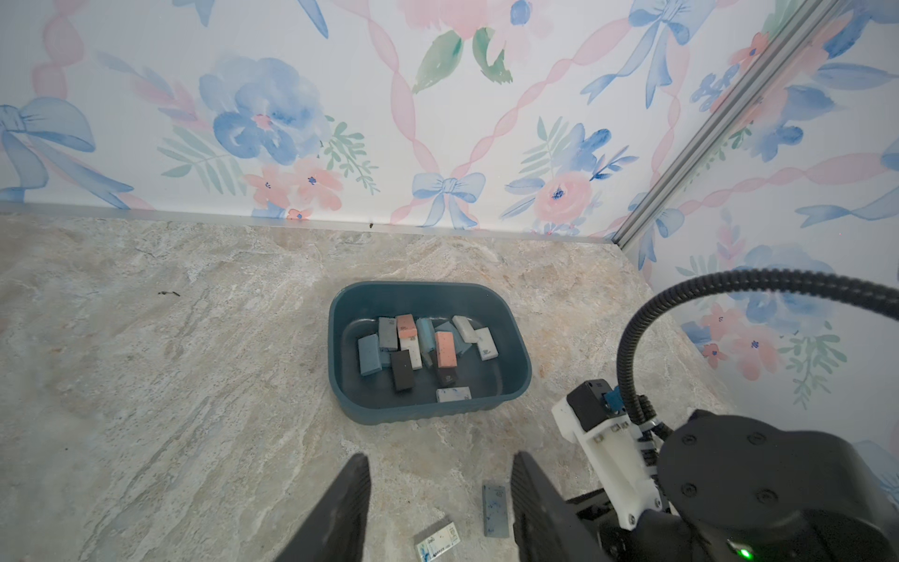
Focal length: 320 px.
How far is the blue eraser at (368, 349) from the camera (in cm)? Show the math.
True size ≈ 4.5 cm
Edge pixels: (367, 336), (371, 373)
Size in the image = √((371 - 367)² + (373 - 336)²) = 37 px
Depth = focal length · true size / size in the image = 320 · 4.5 / 37 = 38.9 cm
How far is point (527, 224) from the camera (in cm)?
72.0
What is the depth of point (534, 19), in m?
0.44
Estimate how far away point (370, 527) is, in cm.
30.8
